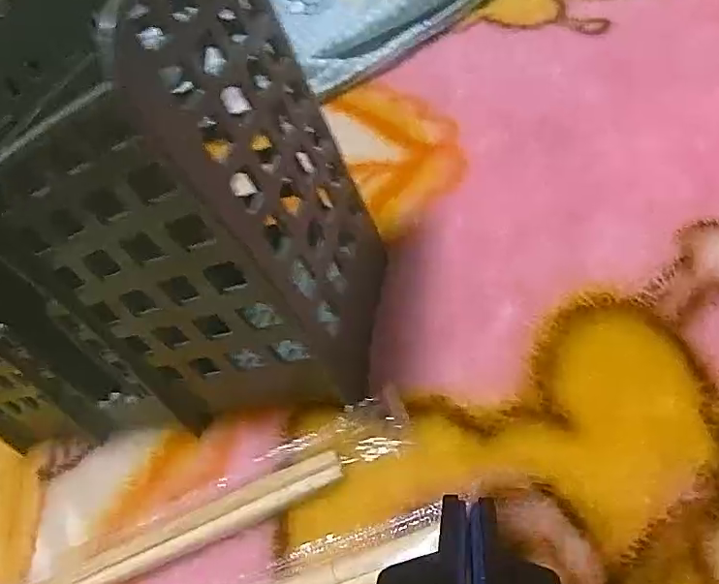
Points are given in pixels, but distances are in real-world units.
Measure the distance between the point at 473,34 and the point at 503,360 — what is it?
213 millimetres

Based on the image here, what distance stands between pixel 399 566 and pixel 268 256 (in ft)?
0.235

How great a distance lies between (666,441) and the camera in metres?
0.118

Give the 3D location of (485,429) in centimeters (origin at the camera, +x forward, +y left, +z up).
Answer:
(14.1, -3.1, -3.4)

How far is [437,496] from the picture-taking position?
135mm

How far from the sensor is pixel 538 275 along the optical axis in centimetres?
16.5

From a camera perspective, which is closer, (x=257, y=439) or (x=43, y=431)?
(x=257, y=439)

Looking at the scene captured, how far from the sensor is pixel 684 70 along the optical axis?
0.203 metres

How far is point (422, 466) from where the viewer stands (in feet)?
0.464

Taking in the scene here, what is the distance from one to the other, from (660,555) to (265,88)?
0.141 meters

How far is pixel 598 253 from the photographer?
0.161 m

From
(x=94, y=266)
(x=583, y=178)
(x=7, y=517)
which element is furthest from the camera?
(x=7, y=517)

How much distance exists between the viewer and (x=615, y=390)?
13.1 centimetres

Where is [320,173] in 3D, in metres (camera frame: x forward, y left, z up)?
(0.166, 0.012, 0.033)

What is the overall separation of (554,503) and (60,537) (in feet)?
0.564

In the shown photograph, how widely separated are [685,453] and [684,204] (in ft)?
0.266

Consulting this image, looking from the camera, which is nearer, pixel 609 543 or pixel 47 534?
pixel 609 543

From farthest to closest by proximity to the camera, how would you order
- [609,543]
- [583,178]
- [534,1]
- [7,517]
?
[534,1]
[7,517]
[583,178]
[609,543]

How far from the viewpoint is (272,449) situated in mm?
165

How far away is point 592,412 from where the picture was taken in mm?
131

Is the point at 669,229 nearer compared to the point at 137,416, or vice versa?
the point at 669,229

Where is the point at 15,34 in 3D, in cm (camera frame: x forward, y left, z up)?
(16.0, 11.7, 8.7)

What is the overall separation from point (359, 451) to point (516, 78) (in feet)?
0.582
